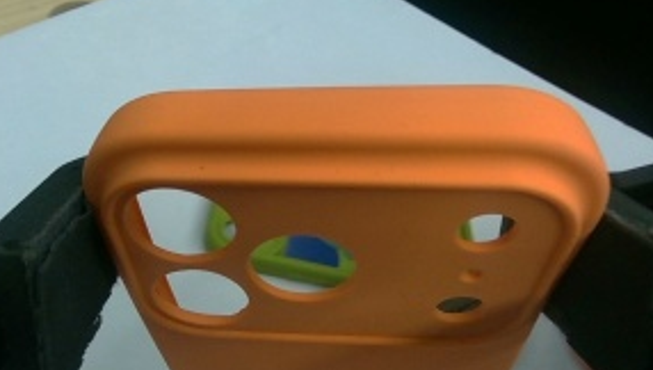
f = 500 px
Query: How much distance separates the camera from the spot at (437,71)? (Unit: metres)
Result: 0.419 metres or so.
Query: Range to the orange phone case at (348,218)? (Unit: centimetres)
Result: I'd say 6.7 centimetres.
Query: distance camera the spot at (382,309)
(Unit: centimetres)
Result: It's 8.3 centimetres away.
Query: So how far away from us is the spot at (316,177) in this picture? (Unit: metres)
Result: It's about 0.062 metres away.
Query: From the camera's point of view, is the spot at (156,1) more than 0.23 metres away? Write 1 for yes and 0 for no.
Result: 1
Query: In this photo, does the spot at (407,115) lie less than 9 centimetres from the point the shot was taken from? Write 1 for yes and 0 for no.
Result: 1
